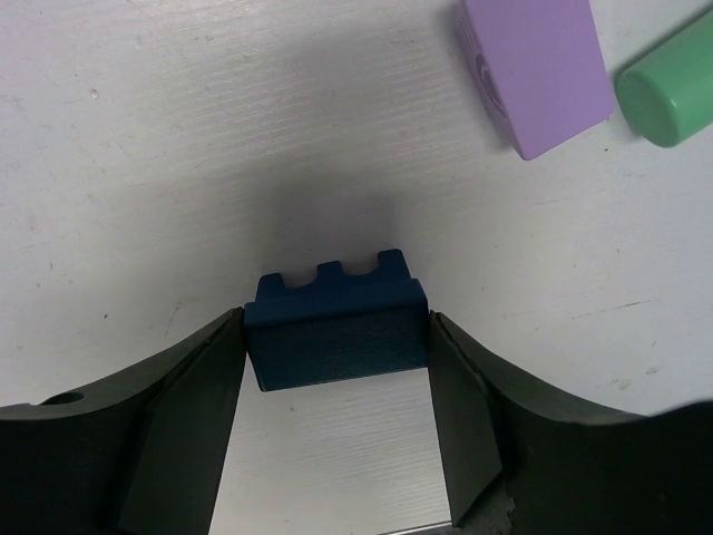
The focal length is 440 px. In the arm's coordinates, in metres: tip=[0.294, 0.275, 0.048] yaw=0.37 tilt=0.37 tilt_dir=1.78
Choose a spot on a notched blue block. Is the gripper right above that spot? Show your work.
Notched blue block: pixel (338, 328)
Going straight down, the gripper lands at: (338, 322)
Gap right in the image: about 0.000 m
Gap up in the image: about 0.000 m
Image right, in the arm's axes = (cos(yaw), sin(yaw)) = (cos(0.37), sin(0.37)) = (0.932, 0.362)
Image up, in the arm's axes = (-sin(yaw), cos(yaw)) = (-0.362, 0.932)
Move = gap right * image right + gap up * image up = 0.000 * (0.932, 0.362) + 0.000 * (-0.362, 0.932) = (0.000, 0.000) m
New position = tip + move = (0.294, 0.275) + (0.000, 0.000) = (0.294, 0.275) m
Distance to move = sqrt(0.000^2 + 0.000^2) = 0.000 m
Lined up (within 0.02 m)? 0.000 < 0.02, so yes
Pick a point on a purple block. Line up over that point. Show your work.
Purple block: pixel (533, 55)
Going straight down, the gripper lands at: (338, 322)
Gap right in the image: about 0.055 m
Gap up in the image: about 0.082 m
Image right, in the arm's axes = (cos(yaw), sin(yaw)) = (cos(0.37), sin(0.37)) = (0.932, 0.362)
Image up, in the arm's axes = (-sin(yaw), cos(yaw)) = (-0.362, 0.932)
Move = gap right * image right + gap up * image up = 0.055 * (0.932, 0.362) + 0.082 * (-0.362, 0.932) = (0.022, 0.096) m
New position = tip + move = (0.294, 0.275) + (0.022, 0.096) = (0.316, 0.371) m
Distance to move = sqrt(0.022^2 + 0.096^2) = 0.098 m
Already lined up (within 0.02 m)? 0.098 >= 0.02, so no
